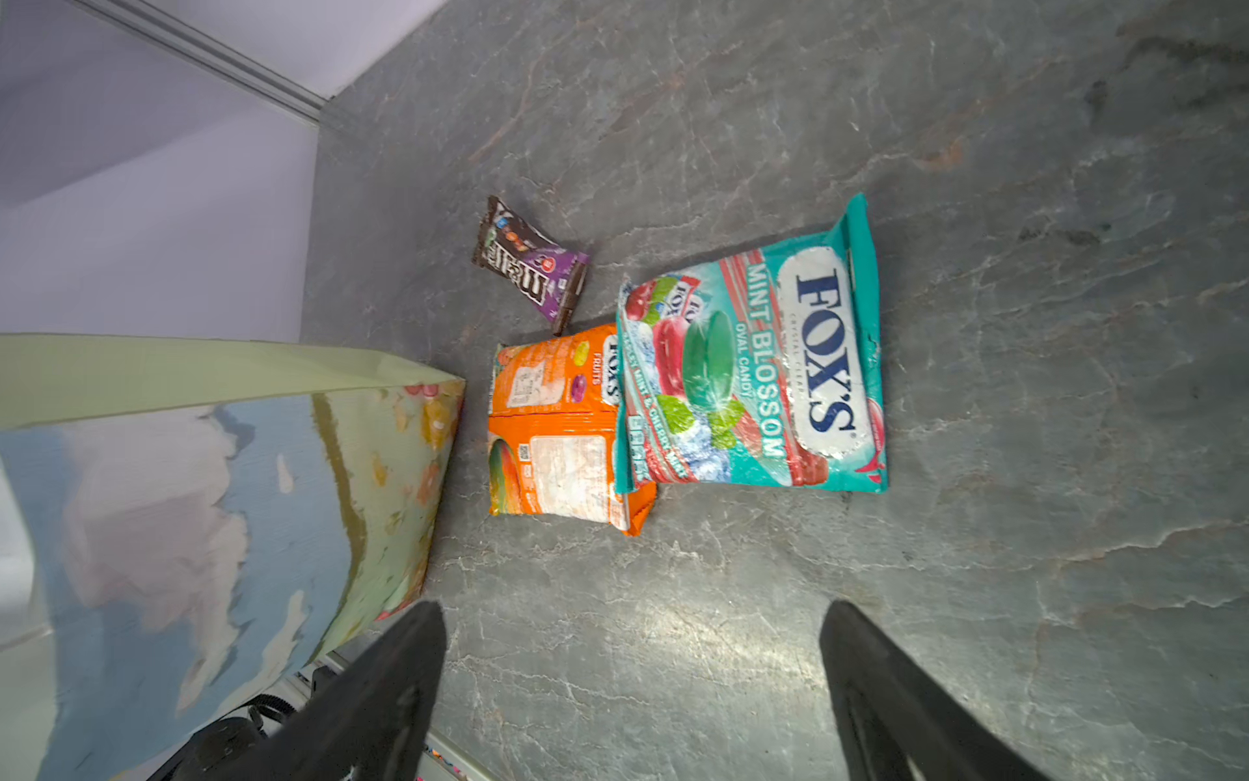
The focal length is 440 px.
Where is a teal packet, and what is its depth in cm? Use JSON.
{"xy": [748, 334], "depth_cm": 22.9}
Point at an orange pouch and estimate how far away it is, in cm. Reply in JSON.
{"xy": [557, 383], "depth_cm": 30.1}
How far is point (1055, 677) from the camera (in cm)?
17.9
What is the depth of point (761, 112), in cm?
27.2
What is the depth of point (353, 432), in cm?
30.0
